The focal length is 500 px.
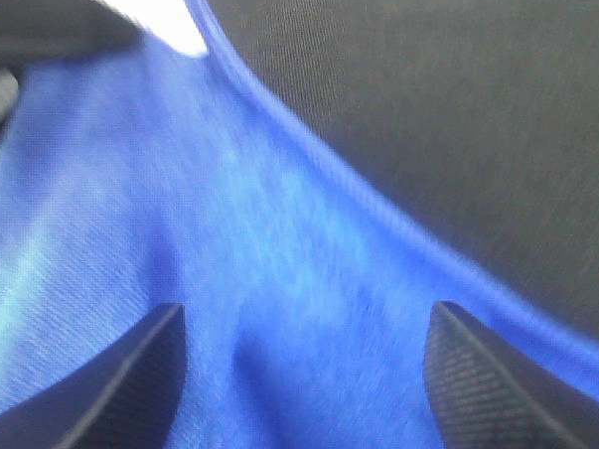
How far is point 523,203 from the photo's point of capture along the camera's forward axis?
170 millimetres

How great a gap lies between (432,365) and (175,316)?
0.06 m

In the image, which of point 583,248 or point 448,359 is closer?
point 448,359

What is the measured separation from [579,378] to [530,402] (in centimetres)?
7.6

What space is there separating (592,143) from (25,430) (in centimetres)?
18.7

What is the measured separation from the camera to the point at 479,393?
91mm

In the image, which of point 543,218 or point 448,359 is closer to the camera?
point 448,359

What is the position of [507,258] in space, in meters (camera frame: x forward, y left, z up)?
(0.161, -0.067, -0.011)

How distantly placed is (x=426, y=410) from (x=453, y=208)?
70 mm

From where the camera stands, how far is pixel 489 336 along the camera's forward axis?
3.89 inches

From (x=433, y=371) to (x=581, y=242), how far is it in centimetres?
7.9

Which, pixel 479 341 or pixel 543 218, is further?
pixel 543 218

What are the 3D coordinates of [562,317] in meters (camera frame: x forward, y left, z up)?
(0.149, -0.078, -0.027)

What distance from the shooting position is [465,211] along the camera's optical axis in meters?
0.17

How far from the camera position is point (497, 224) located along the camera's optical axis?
168 mm

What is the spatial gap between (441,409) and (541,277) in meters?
0.07

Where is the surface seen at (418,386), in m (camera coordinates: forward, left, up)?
(0.138, -0.033, -0.044)

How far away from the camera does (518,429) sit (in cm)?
7.7

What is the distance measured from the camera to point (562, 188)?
6.72 inches

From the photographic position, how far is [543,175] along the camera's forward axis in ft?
0.57

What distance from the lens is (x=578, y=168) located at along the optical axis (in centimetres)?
17.4
